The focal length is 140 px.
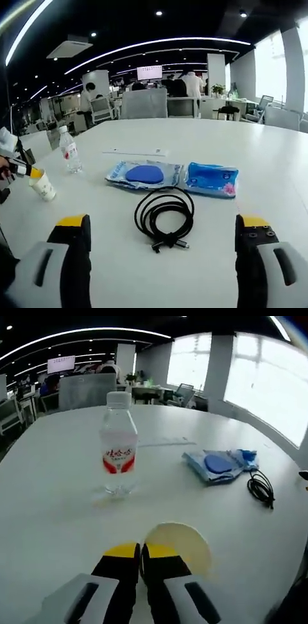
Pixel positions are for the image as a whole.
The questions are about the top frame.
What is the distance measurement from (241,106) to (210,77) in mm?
2615

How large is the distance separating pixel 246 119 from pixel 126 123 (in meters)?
2.213

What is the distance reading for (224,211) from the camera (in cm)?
25.9

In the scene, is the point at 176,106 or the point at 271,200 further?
the point at 176,106

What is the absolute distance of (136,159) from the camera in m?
0.519

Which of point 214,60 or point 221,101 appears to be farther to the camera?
point 214,60

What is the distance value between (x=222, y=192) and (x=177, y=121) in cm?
80.1

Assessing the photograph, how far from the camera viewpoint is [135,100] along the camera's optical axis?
1.285 meters

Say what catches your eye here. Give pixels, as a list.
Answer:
- coiled black cable [163, 215]

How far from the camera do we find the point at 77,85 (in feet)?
16.035

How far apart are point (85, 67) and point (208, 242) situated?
6.529m

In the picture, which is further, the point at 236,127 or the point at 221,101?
the point at 221,101

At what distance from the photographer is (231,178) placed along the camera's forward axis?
1.016 feet

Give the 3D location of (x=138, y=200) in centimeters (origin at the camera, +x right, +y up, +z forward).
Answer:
(-4.1, -11.7, 33.0)

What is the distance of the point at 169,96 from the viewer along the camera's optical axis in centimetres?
168.9

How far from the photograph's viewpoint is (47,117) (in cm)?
404.8

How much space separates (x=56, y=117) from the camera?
169.37 inches

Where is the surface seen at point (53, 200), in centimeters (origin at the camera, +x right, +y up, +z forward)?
(-32.7, -14.7, 32.8)
